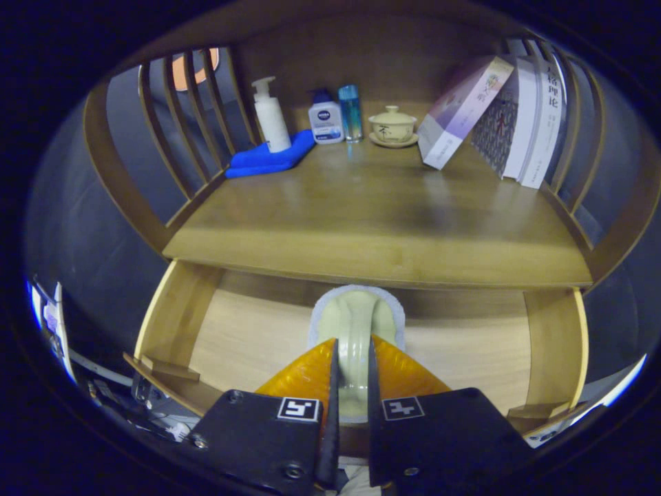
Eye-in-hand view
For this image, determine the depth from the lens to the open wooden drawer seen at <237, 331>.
~28.3 centimetres
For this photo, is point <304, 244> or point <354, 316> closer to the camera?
point <354, 316>
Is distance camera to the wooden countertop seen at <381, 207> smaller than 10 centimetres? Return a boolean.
false
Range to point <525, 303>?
~21.5 centimetres
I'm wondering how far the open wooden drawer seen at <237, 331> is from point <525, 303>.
~42.7 centimetres
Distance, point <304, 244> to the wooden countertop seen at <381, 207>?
~9.2 centimetres
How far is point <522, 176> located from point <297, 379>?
~36.4 centimetres
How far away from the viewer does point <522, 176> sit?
~20.7 centimetres
